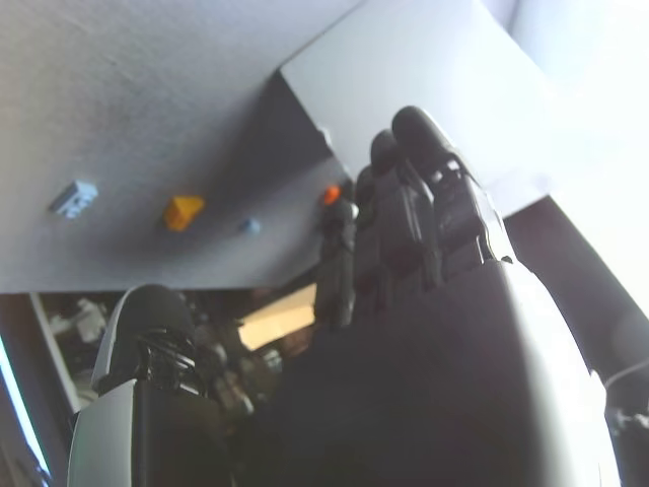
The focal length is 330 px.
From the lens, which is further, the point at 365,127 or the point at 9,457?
the point at 9,457

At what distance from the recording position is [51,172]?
23.9 centimetres

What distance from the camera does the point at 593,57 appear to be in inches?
12.88

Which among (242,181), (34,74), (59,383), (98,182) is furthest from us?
(59,383)

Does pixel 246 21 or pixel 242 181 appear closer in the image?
pixel 246 21

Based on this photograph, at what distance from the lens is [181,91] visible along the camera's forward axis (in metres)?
0.238

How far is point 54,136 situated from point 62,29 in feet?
0.252

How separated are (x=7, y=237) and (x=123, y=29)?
8.22 inches

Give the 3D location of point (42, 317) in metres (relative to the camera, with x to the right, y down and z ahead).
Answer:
(-0.527, 0.100, 0.566)

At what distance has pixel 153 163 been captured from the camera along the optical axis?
28.5 cm

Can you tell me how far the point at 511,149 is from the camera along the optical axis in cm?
21.5

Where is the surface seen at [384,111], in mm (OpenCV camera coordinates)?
(27, -106, 239)

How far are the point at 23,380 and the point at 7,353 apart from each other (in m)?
0.048

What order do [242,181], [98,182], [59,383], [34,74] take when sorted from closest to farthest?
[34,74] < [98,182] < [242,181] < [59,383]

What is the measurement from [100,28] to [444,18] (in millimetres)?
216

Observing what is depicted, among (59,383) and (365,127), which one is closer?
(365,127)

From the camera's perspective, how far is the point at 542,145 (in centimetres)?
21.1

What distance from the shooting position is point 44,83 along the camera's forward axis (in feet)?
0.605

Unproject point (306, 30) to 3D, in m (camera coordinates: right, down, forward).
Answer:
(-0.030, -0.171, 0.249)

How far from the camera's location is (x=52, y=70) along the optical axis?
181mm

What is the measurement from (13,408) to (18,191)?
406 mm

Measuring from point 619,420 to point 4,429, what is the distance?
33.17 inches

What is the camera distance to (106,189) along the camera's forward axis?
283 mm
